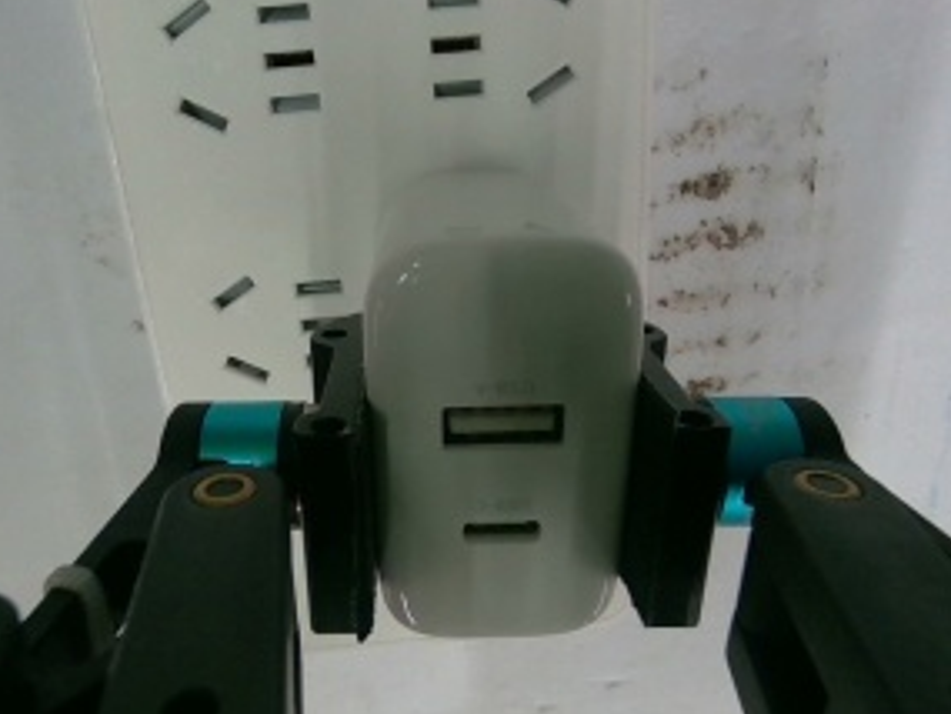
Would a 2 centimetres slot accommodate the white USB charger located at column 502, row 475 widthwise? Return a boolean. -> False
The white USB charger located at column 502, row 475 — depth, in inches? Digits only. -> 3.5
